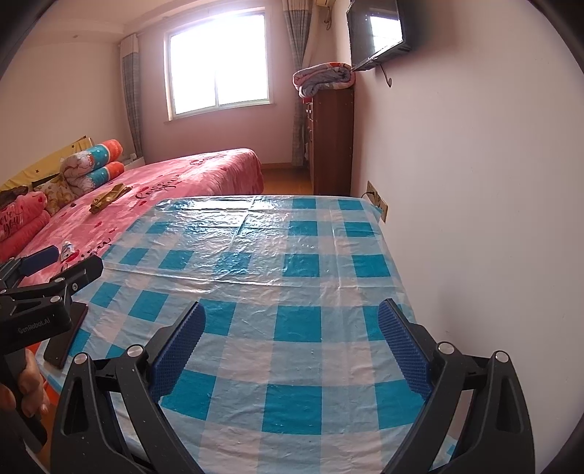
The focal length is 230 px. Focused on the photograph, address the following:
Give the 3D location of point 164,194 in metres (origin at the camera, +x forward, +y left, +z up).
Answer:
(0.918, 0.607, 0.221)

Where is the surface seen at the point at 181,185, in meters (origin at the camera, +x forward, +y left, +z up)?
(0.988, 0.554, 0.277)

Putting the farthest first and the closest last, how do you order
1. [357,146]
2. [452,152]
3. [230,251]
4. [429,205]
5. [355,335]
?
[357,146] → [429,205] → [452,152] → [230,251] → [355,335]

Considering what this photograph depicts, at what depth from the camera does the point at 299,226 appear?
453 mm

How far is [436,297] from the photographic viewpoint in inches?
22.29

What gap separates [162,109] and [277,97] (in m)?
1.575

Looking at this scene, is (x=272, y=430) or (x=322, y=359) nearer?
(x=272, y=430)

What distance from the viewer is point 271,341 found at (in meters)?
0.246

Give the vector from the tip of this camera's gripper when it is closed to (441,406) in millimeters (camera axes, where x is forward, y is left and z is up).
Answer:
(-89, -40, -10)

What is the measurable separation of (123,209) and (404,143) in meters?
1.293

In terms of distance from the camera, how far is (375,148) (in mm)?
1075

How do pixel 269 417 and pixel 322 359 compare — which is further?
pixel 322 359

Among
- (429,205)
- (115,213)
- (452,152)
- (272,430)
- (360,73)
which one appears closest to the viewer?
(272,430)

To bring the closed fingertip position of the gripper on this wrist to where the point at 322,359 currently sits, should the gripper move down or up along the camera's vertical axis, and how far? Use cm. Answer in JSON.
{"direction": "down", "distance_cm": 9.4}

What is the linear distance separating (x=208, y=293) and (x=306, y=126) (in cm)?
250.5

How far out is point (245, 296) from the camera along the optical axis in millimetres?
304

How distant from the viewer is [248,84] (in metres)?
2.231

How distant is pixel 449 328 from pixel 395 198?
23.11 inches

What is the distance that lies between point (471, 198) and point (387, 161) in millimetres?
603

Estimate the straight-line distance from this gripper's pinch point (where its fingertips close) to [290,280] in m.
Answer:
0.203

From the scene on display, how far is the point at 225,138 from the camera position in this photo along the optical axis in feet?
8.362

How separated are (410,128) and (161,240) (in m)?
0.845

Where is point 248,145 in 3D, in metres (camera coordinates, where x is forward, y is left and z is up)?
(2.605, 0.568, 1.203)

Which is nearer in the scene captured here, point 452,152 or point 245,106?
point 452,152

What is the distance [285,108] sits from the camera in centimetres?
234.1

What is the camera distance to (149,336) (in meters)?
0.235

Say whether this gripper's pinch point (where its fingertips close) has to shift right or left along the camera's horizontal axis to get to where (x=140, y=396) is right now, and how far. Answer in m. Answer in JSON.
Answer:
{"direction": "left", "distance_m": 0.047}
